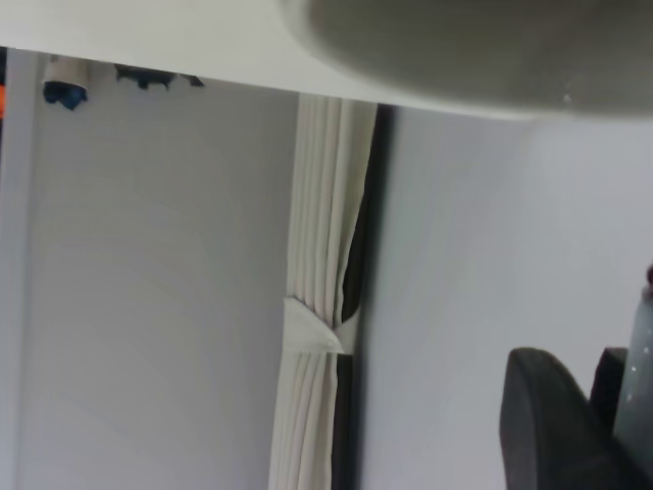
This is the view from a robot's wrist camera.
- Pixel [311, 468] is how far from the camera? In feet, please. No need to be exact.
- 4 feet
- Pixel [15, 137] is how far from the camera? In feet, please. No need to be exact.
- 4 feet
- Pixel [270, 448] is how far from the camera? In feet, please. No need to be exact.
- 5 feet
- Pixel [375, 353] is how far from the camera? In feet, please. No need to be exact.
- 4 feet
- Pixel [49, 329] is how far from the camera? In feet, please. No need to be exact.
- 5 feet
